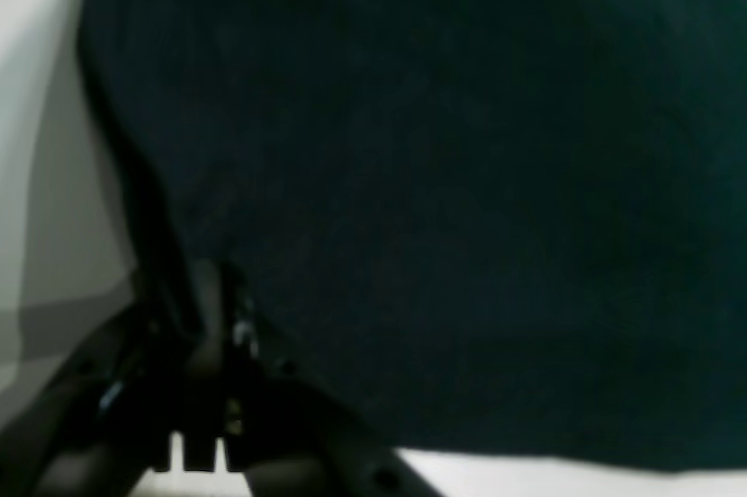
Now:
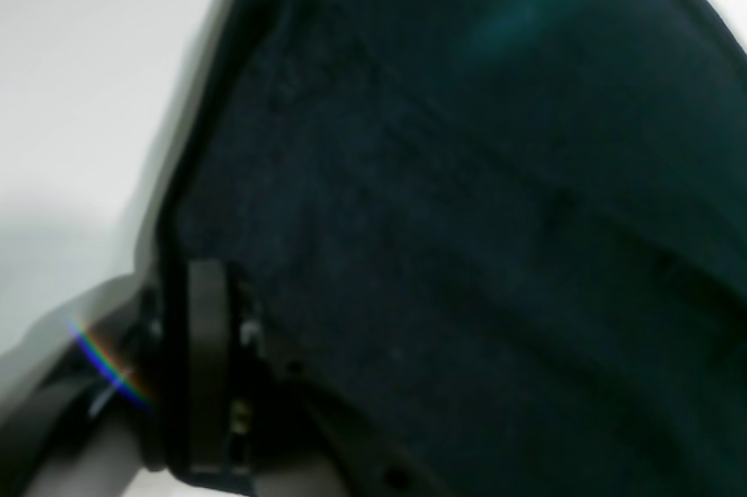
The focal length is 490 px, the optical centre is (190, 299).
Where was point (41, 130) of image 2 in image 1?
out of view
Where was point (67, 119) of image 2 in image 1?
out of view
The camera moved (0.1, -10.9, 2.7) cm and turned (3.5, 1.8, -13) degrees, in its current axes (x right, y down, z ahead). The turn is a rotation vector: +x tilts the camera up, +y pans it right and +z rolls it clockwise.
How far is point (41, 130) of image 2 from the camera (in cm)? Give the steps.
Match in image 1: out of view, so can't triangulate
Estimated depth ~ 12.4 cm
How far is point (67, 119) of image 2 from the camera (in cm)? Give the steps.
Match in image 1: out of view, so can't triangulate
Estimated depth ~ 12.6 cm
